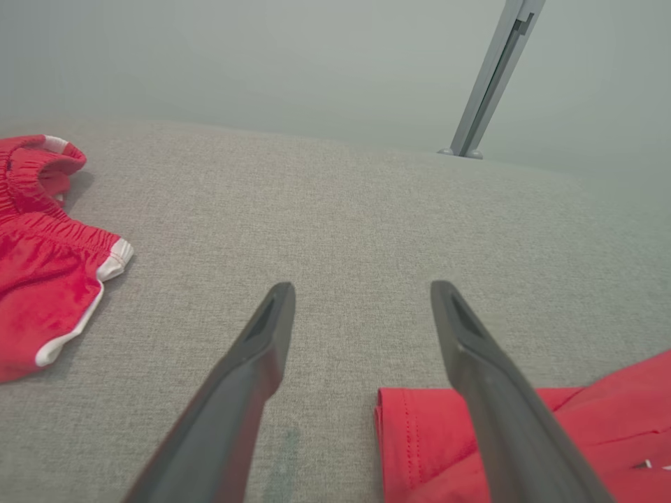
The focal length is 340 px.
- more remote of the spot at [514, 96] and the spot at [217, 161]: The spot at [514, 96]
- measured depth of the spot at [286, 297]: 97 mm
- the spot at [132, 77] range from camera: 617 mm
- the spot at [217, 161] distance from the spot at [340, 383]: 246 mm
